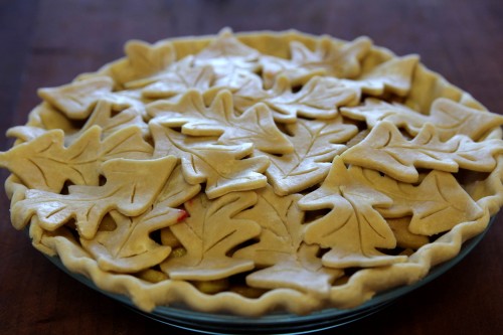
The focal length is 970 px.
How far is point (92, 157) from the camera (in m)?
0.514
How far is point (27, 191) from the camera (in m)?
0.492
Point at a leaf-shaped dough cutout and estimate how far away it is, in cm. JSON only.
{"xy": [98, 200], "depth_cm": 48.4}
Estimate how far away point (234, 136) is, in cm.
51.1
